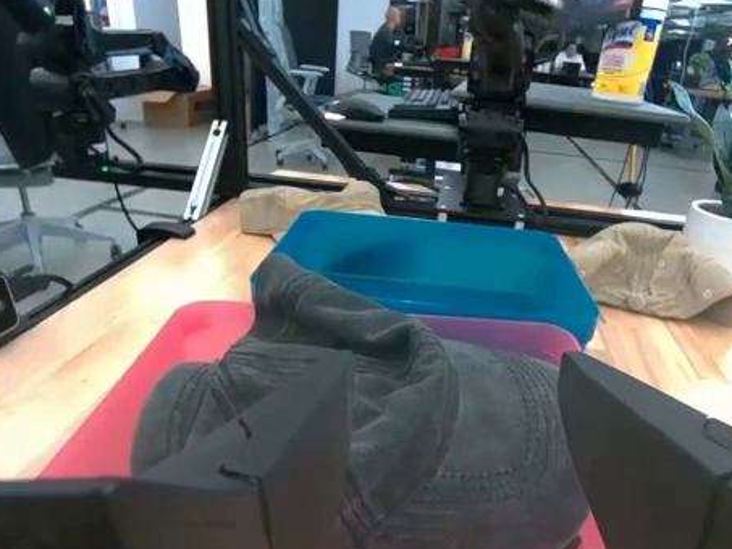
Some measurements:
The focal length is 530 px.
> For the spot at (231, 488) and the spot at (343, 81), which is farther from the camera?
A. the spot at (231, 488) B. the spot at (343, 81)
B
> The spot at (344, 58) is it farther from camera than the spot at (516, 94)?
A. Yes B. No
A
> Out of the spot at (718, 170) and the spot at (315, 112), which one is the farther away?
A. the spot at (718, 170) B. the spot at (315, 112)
B
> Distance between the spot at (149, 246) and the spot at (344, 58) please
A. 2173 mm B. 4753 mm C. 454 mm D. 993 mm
B
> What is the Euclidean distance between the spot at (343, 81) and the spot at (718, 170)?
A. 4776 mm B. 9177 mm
A
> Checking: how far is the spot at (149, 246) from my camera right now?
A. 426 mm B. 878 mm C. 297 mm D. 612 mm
D
